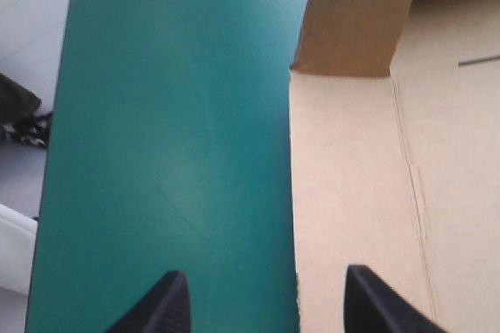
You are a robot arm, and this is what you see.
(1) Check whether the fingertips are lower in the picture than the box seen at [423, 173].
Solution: Yes.
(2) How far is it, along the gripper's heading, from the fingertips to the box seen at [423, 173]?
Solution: About 9.6 inches along the axis.
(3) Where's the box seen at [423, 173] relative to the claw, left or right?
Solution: For the box seen at [423, 173], it's right.
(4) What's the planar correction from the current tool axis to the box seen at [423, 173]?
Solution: Move 5.4 inches right and 1.8 inches down.
